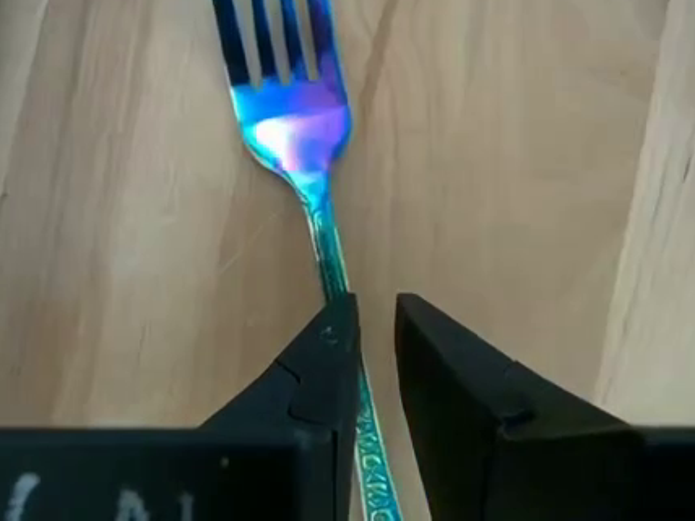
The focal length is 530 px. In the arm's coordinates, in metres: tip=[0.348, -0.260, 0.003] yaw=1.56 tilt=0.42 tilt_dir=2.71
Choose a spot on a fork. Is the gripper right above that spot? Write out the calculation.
Fork: at (291, 112)
Where the gripper would land: (361, 318)
Error right in the image ~ -0.016 m
Error up in the image ~ 0.046 m
Image right, in the arm's axes = (cos(yaw), sin(yaw)) = (cos(1.56), sin(1.56)) = (0.011, 1.000)
Image up, in the arm's axes = (-sin(yaw), cos(yaw)) = (-1.000, 0.011)
Move = error right * image right + error up * image up = -0.016 * (0.011, 1.000) + 0.046 * (-1.000, 0.011) = (-0.046, -0.015) m
Goal = tip + move = (0.348, -0.260) + (-0.046, -0.015) = (0.302, -0.275) m
Length of the move = sqrt((-0.046)**2 + (-0.015)**2) = 0.048 m
Lined up (within 0.02 m)? 0.048 >= 0.02, so no
